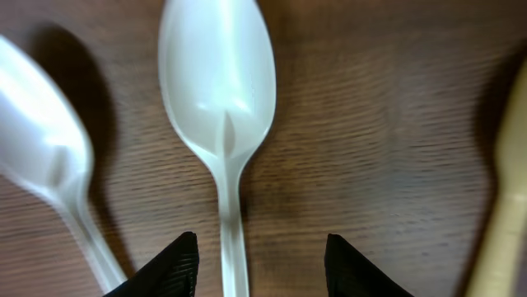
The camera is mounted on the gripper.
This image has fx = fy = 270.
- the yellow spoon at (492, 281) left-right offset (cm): 10 right
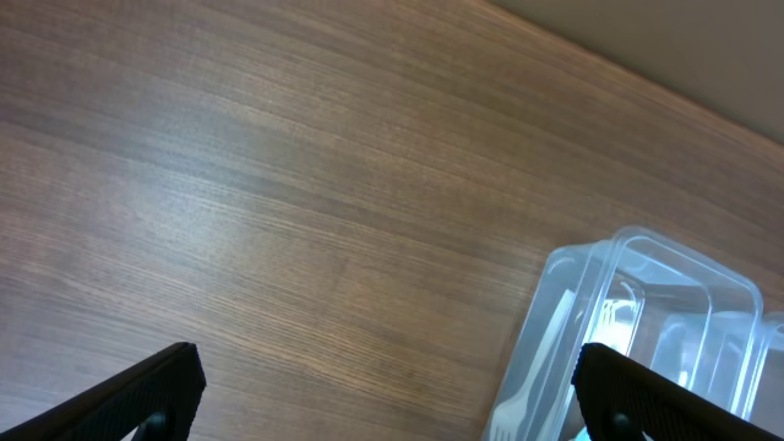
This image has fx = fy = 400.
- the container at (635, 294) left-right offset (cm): 23 right
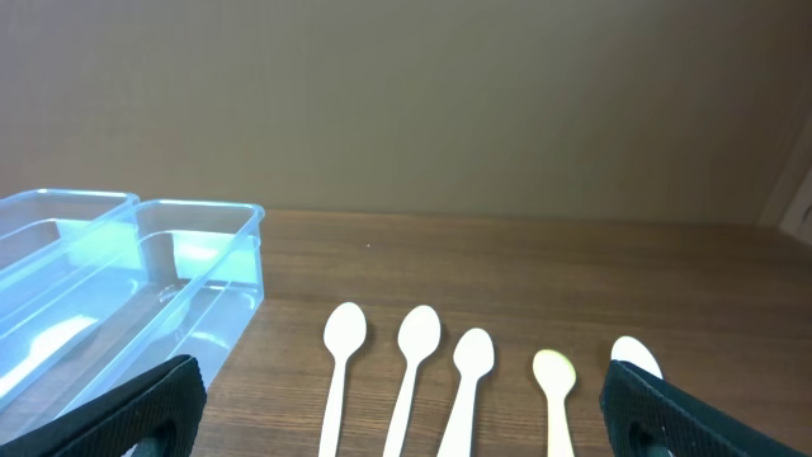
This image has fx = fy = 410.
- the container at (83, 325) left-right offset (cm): 29 left
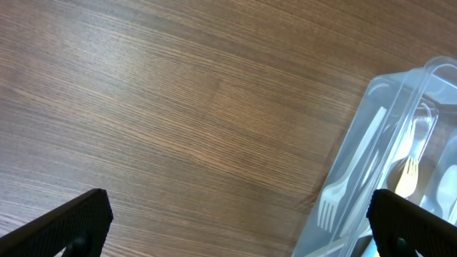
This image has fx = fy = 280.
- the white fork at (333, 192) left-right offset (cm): 11 right
